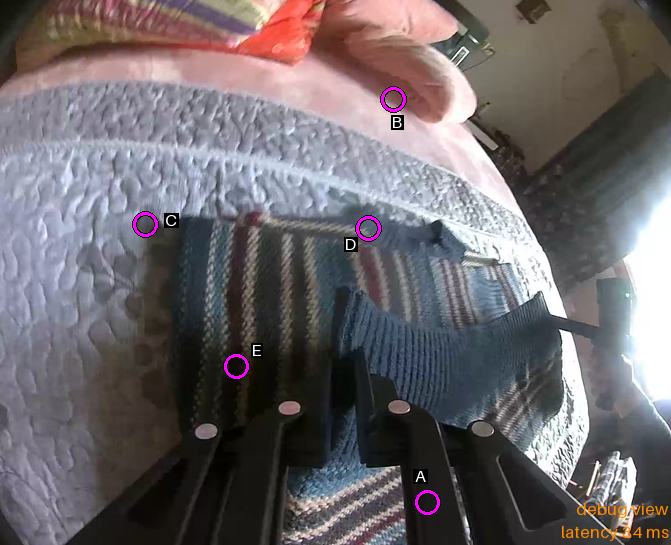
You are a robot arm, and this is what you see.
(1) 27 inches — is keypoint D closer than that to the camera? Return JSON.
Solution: {"result": true}
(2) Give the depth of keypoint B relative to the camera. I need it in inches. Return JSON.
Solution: {"result_in": 22.9}
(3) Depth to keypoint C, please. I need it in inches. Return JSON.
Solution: {"result_in": 7.1}
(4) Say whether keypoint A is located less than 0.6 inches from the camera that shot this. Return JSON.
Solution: {"result": false}
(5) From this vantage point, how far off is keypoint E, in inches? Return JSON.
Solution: {"result_in": 6.1}
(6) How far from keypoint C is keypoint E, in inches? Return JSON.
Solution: {"result_in": 5.4}
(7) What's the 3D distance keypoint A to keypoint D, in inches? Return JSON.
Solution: {"result_in": 10.3}
